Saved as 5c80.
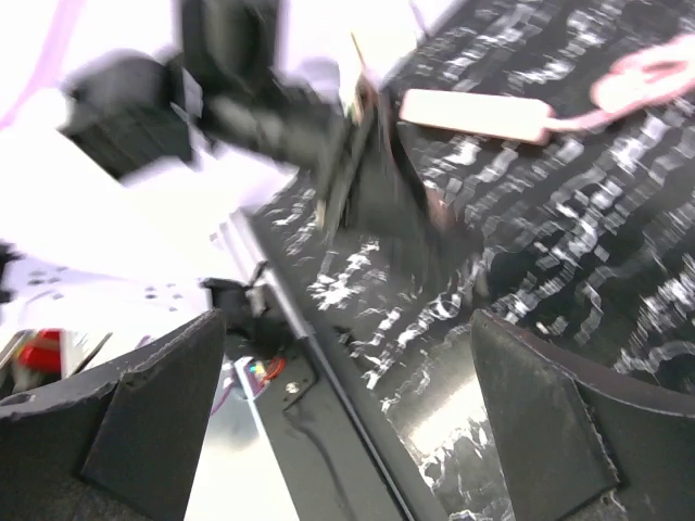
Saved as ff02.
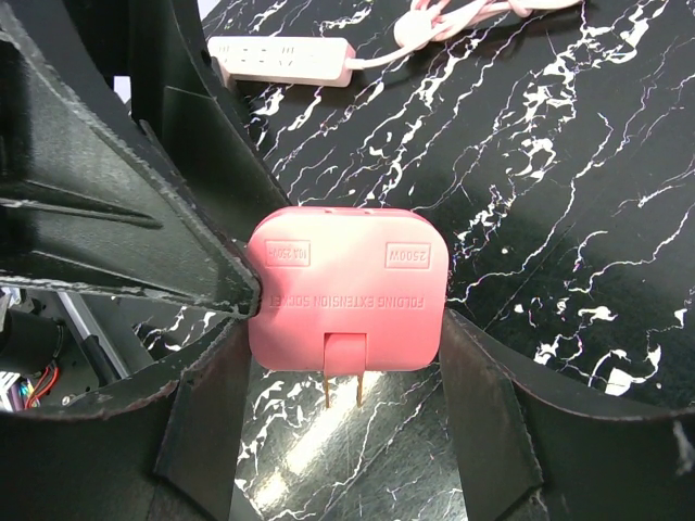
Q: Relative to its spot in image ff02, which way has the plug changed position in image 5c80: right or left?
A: right
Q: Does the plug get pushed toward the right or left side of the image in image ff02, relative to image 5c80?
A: left
